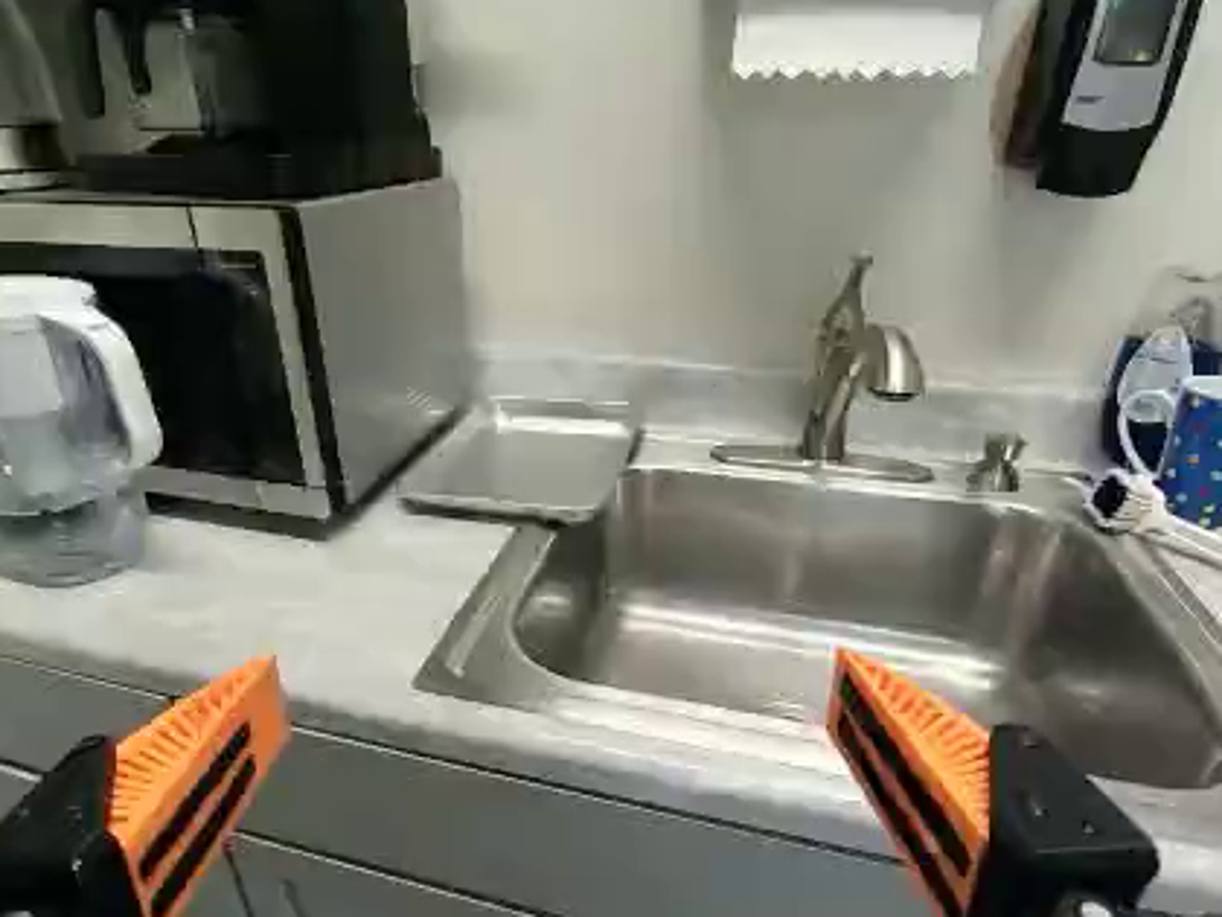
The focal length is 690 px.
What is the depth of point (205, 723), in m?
0.15
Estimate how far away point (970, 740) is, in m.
0.14
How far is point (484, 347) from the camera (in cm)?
100.4
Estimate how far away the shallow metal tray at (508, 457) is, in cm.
84.2
